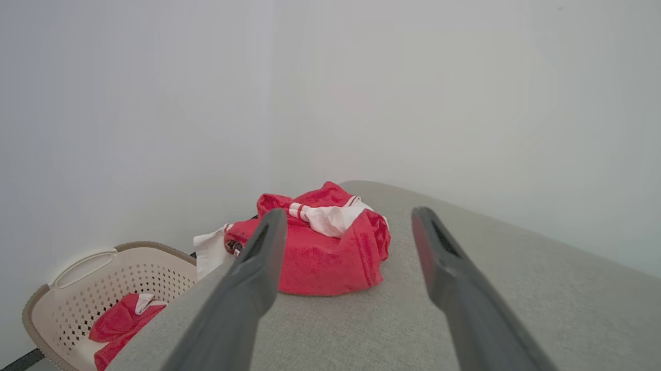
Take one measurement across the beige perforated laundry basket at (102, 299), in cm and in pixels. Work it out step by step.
True span ≈ 25.7 cm
Opposite edges: (46, 356), (158, 243)
Span in pixels = √((158 − 46)² + (356 − 243)²) = 159 px
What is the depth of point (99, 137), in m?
0.513
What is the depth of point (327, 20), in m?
0.693
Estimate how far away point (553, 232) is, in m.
0.635
